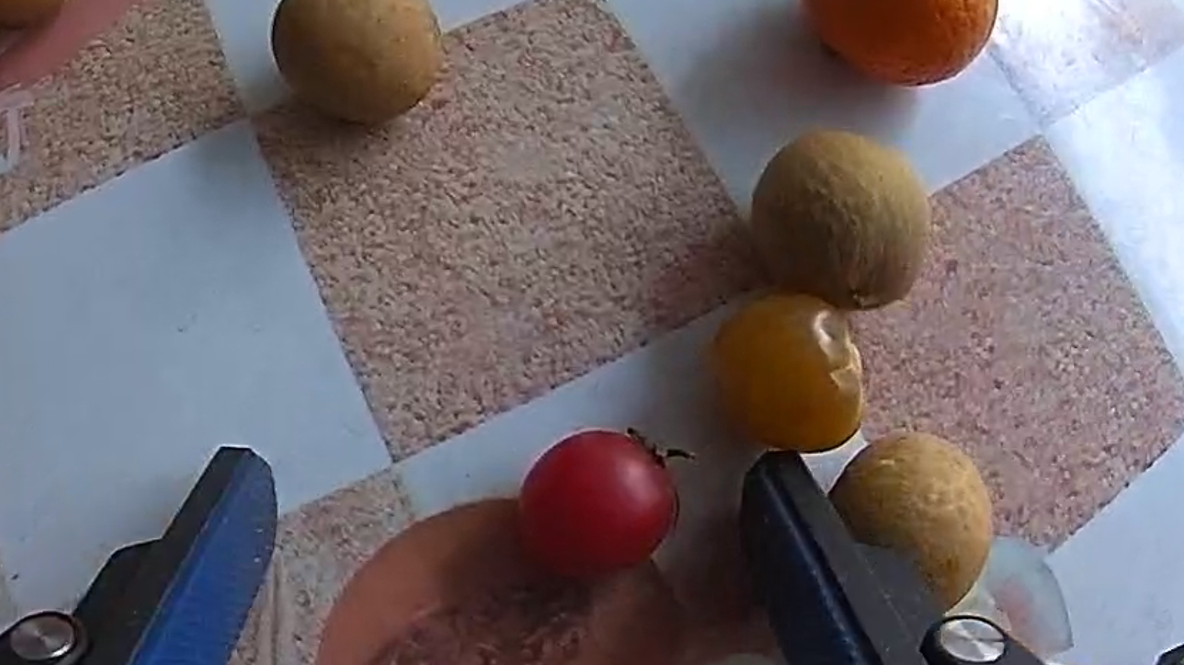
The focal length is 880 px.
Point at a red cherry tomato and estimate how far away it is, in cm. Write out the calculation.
Position in the image: (597, 500)
Edges: (518, 534), (672, 474)
Span in pixels = sqrt((672 - 518)^2 + (534 - 474)^2) = 165 px
True span ≈ 2.2 cm
Distance = focal length * true span / span in pixels = 880 * 2.2 / 165 = 11.7 cm
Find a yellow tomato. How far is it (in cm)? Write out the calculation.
Position in the image: (787, 371)
Edges: (788, 294), (788, 450)
Span in pixels = 450 - 294 = 156 px
True span ≈ 2.1 cm
Distance = focal length * true span / span in pixels = 880 * 2.1 / 156 = 11.8 cm
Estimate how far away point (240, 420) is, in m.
0.13
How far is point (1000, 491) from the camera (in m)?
0.12
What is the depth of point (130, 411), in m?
0.13
